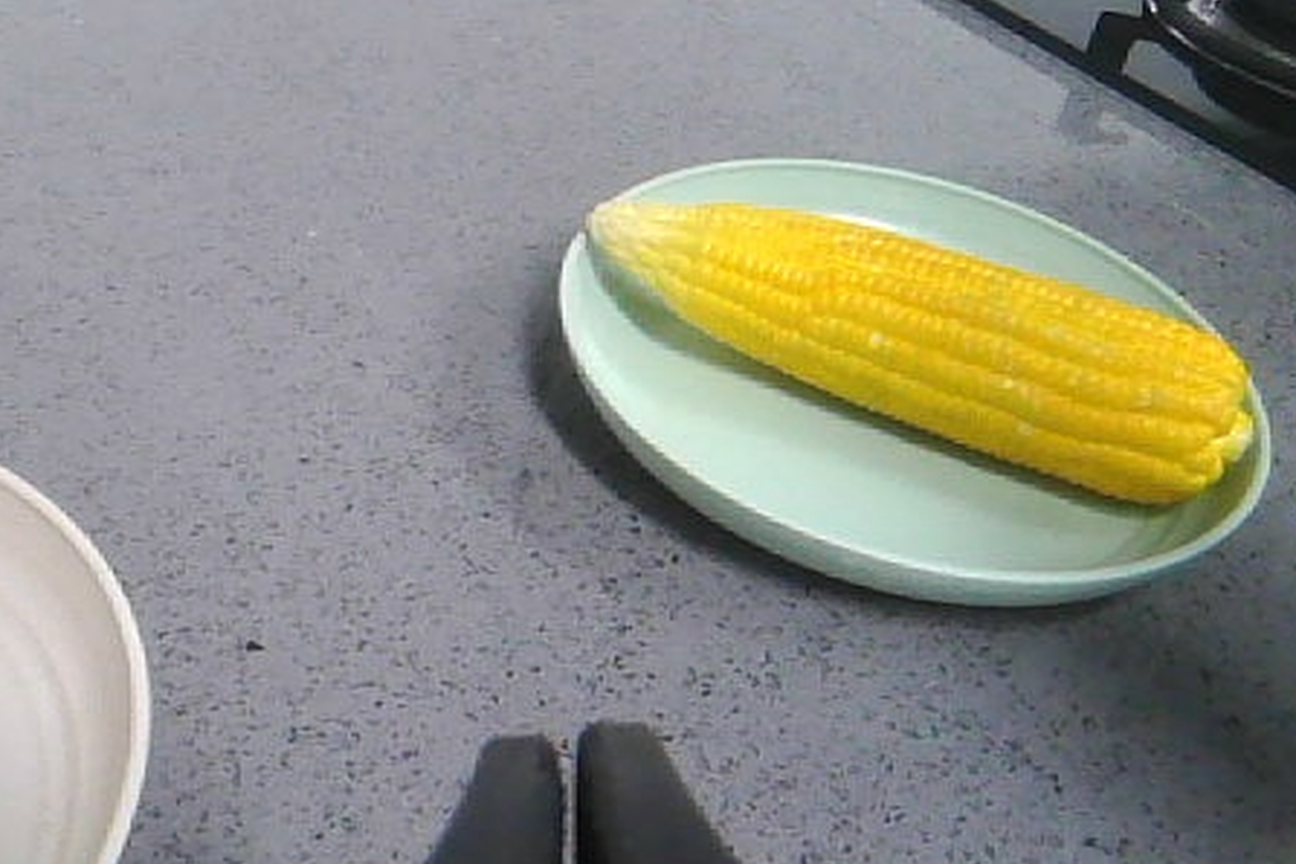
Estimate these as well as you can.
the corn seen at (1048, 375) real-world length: 18 centimeters.
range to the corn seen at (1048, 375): 36 centimeters.
